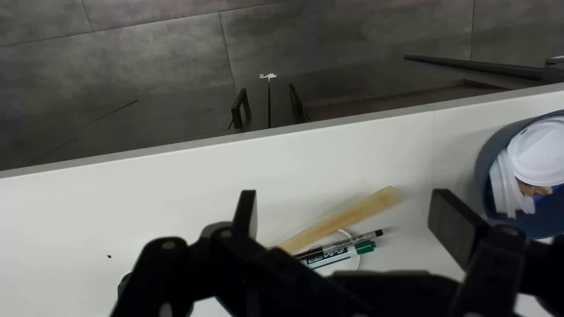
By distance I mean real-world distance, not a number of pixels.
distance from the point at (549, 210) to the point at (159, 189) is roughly 21 in
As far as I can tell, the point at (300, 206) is 18 in from the camera.
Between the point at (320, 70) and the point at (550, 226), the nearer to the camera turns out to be the point at (550, 226).
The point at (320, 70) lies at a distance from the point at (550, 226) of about 38 in.
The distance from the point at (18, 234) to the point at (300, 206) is 16 in.
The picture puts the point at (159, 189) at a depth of 18 in.
